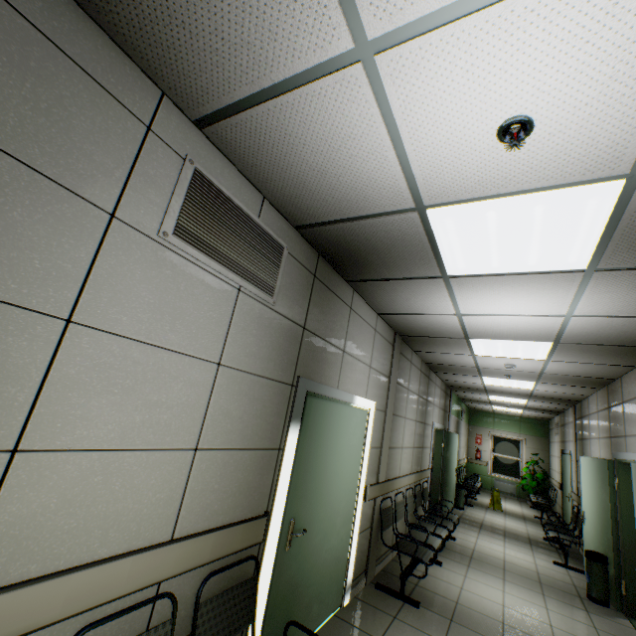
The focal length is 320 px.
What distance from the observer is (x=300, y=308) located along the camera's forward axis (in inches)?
105

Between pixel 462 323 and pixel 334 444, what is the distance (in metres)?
2.17

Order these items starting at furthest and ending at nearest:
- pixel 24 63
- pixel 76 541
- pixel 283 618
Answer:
pixel 283 618 → pixel 76 541 → pixel 24 63

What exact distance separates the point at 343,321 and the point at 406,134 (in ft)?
6.72

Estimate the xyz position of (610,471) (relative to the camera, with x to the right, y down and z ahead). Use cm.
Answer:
(465, 244, 505)

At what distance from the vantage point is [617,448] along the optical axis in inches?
197

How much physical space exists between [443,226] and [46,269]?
2.15 m

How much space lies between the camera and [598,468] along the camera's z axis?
5.41 metres

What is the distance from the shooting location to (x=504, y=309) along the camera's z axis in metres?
3.29

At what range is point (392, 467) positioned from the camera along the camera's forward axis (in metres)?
4.89

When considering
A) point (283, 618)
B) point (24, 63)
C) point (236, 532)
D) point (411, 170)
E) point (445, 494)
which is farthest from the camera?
point (445, 494)

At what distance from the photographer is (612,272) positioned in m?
2.31

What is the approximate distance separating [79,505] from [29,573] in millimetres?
235

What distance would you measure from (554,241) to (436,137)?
120 cm

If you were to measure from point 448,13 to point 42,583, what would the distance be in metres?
2.47

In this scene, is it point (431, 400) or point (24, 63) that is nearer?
point (24, 63)

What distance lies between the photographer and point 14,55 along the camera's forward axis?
1110 mm

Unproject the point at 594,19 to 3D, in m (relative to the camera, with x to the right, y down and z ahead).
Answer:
(0.88, -0.95, 1.01)

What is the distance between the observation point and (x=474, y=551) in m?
5.96

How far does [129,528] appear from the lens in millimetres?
1481

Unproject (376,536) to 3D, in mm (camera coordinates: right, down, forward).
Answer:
(775, 2907, 4238)

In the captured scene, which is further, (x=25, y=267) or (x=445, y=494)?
(x=445, y=494)
